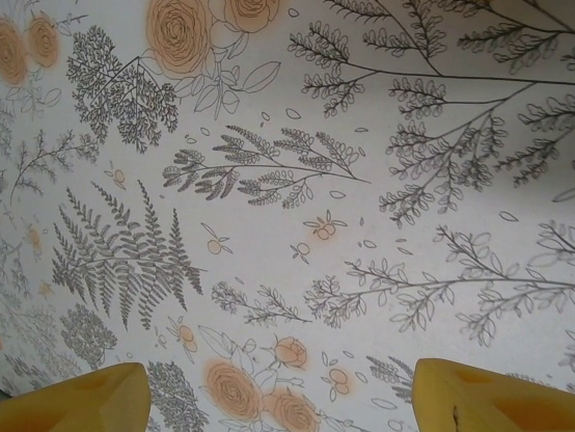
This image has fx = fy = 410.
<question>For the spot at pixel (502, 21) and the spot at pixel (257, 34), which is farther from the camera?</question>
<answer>The spot at pixel (257, 34) is farther.</answer>
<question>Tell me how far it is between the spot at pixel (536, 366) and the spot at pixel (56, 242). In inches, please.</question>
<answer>My estimate is 11.6 inches.</answer>
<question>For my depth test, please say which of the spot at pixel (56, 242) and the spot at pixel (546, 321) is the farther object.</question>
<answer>The spot at pixel (56, 242), by depth.</answer>
